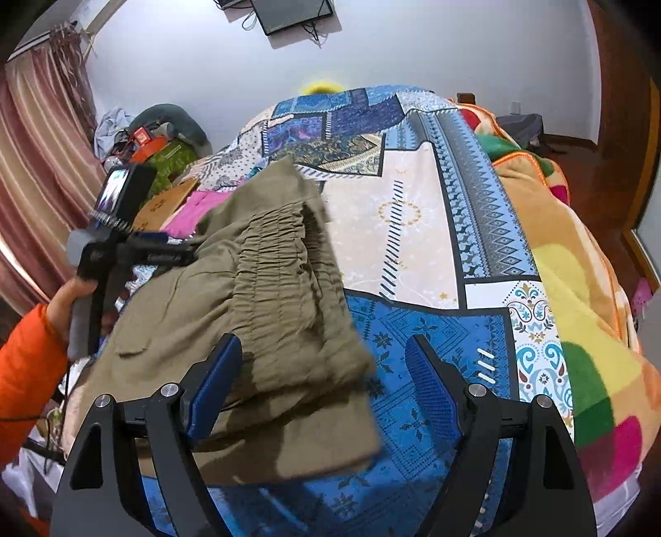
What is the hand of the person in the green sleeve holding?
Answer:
The sleeve is actually orange, and the hand is holding a dark handheld device with a screen.
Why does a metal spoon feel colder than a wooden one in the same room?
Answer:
Metal conducts heat away from your hand faster than wood does, so it feels colder even at the same temperature.
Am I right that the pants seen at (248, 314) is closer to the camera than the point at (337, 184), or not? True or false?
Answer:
True
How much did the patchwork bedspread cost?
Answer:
Can't tell from the photo.
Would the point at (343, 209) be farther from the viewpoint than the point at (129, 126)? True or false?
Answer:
False
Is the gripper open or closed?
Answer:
It's open.
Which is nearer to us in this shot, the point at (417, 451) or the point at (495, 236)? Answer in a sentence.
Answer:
The point at (417, 451) is in front.
